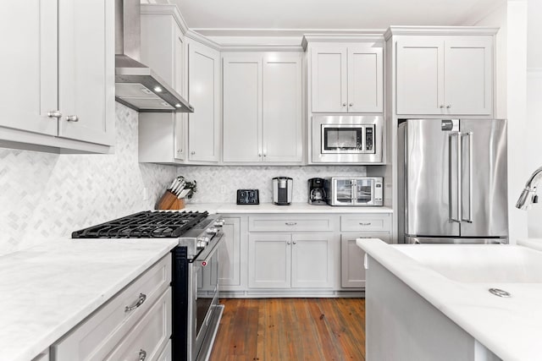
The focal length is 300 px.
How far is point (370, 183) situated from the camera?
319 cm

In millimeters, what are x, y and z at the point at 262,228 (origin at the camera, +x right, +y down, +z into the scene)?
(-81, 483, 2971)

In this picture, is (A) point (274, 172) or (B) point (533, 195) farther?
(A) point (274, 172)

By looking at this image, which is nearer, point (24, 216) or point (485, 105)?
point (24, 216)

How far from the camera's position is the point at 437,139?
273 centimetres

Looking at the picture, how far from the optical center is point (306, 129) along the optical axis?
10.6ft

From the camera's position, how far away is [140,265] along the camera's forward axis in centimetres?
117

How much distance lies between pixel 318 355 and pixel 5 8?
2.40 meters

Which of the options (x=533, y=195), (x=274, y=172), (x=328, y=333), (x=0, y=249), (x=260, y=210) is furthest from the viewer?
(x=274, y=172)

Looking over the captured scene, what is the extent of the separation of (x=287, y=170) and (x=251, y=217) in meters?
0.92

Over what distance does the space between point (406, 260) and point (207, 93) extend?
2639 millimetres

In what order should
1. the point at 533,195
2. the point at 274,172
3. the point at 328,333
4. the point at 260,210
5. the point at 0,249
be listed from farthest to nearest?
the point at 274,172 → the point at 260,210 → the point at 328,333 → the point at 0,249 → the point at 533,195

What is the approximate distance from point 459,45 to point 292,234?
8.40 feet

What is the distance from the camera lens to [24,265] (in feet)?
3.76

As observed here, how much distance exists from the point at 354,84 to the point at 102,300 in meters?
2.99

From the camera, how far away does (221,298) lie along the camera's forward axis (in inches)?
119

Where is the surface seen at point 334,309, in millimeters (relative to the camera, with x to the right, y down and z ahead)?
(589, 1210, 2771)

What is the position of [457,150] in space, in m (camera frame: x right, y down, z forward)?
(1.71, -0.28, 2.71)

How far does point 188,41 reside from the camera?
2963 millimetres

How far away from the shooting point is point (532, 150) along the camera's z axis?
440 cm

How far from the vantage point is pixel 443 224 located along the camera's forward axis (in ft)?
8.97

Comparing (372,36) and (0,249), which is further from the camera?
(372,36)
